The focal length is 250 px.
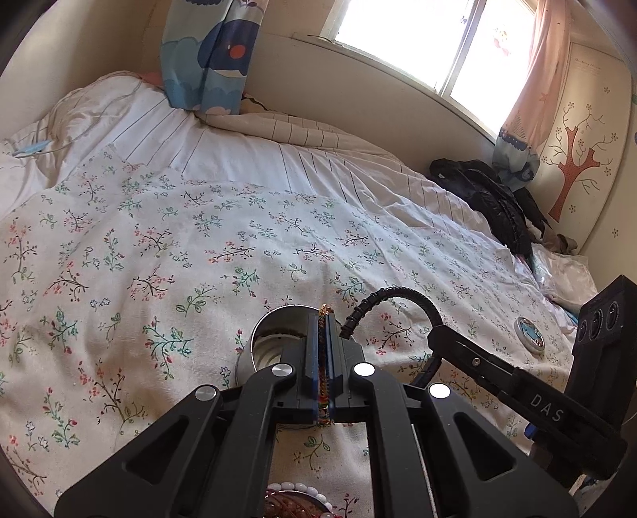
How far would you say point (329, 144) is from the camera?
76.2 centimetres

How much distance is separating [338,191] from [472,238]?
45.6cm

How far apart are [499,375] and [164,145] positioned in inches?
26.06

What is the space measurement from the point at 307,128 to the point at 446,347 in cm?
82.8

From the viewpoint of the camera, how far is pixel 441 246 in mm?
545

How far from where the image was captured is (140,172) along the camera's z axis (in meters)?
0.36

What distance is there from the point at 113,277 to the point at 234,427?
256mm

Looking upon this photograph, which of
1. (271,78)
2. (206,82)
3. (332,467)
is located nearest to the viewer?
(332,467)

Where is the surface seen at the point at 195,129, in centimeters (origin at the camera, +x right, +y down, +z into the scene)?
(-36.0, -38.6, 59.3)

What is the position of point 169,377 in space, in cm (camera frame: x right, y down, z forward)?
(-10.7, 8.6, 14.1)

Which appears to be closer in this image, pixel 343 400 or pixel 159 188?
pixel 343 400

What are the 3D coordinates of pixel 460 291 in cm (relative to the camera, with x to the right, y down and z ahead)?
(25.8, 5.6, 38.5)

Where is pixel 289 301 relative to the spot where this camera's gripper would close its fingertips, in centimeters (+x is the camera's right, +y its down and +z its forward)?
(-2.9, 1.1, 13.2)

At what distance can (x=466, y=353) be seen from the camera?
11.9 centimetres

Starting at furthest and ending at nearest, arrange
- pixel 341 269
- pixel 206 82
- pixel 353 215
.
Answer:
pixel 206 82 → pixel 353 215 → pixel 341 269

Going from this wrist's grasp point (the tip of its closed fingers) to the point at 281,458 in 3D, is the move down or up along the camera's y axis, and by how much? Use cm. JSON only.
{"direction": "down", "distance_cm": 11.8}

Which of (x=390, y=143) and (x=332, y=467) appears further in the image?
(x=390, y=143)

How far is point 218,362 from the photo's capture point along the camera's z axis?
17.9 cm

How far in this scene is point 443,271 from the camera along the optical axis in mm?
421

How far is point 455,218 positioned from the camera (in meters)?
0.73

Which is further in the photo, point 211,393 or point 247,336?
point 247,336

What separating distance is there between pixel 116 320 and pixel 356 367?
0.22 m

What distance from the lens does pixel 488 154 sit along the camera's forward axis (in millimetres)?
1052

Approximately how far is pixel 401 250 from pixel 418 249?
0.07m

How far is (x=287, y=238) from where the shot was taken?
356 millimetres

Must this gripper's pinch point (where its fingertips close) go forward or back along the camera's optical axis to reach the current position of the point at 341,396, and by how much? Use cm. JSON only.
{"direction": "back", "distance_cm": 5.9}

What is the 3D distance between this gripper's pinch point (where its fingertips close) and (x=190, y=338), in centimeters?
12.1
